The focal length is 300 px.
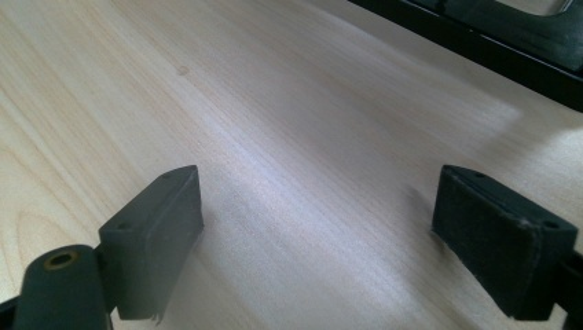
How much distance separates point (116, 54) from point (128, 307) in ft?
0.422

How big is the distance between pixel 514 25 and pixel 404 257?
117mm

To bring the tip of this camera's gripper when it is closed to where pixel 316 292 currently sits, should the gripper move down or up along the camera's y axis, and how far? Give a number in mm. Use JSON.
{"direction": "down", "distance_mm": 33}

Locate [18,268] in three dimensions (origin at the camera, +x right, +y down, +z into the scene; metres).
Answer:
(-0.089, 0.034, 0.097)

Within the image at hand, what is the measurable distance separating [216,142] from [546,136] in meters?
0.130

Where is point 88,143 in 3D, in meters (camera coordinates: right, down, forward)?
(-0.082, -0.008, 0.121)

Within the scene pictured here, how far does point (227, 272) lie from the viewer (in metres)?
0.096

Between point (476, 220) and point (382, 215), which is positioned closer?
point (476, 220)

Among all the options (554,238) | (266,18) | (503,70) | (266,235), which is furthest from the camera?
(266,18)

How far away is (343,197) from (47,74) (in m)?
0.147

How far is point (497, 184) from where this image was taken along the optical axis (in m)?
0.075

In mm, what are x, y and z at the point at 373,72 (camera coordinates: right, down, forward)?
(37, -42, 135)

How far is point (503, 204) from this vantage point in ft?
0.217

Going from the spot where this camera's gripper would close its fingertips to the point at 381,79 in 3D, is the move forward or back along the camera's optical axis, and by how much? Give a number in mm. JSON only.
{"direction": "forward", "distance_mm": 21}

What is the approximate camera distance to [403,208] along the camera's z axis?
0.104 meters

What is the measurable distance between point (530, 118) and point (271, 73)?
110 millimetres

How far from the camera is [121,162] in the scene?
116 mm

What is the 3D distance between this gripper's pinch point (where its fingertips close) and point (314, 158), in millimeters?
9

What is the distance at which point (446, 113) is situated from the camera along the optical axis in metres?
0.124

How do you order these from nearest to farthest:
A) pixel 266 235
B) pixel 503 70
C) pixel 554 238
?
pixel 554 238
pixel 266 235
pixel 503 70

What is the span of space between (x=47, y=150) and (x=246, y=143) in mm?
81

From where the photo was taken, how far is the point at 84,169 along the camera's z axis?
0.115 meters

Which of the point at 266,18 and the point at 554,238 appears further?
the point at 266,18

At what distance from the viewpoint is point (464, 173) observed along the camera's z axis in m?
0.080

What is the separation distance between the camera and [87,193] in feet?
0.361

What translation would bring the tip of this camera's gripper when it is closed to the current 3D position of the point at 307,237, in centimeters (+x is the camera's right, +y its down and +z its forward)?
(-0.3, 1.8, -1.2)

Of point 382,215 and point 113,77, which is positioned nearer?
point 382,215
